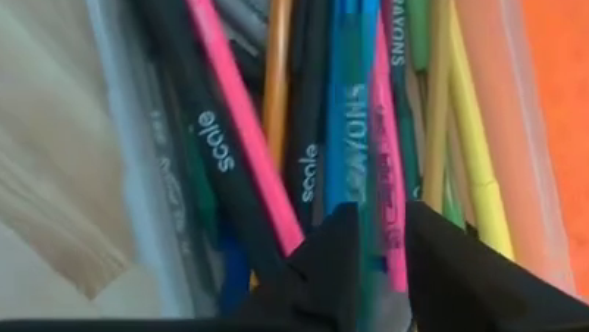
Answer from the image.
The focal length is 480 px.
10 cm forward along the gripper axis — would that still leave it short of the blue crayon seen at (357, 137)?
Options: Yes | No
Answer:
No
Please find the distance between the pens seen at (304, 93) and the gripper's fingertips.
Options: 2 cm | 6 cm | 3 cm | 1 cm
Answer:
6 cm
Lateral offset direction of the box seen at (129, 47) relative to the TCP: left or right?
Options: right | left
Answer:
left
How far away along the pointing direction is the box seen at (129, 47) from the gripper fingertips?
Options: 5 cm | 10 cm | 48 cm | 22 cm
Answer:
5 cm
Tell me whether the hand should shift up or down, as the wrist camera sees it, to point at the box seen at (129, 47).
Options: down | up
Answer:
up
